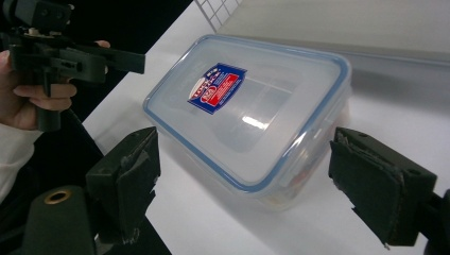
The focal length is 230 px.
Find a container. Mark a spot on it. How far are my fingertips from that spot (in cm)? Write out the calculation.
Where the fingertips would meet: pixel (242, 140), depth: about 11.2 cm
Container: pixel (245, 102), depth: about 18.5 cm
Forward = object depth - fingertip depth = 18.5 - 11.2 = 7.3 cm
Right of the fingertips: about 0.8 cm
Down from the fingertips: about -2.6 cm
Straight-line distance = sqrt(forward^2 + right^2 + down^2) = sqrt(7.3^2 + 0.8^2 + (-2.6)^2) = 7.8 cm
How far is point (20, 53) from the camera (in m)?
0.198
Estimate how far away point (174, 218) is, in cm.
24.5
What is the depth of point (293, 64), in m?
0.184
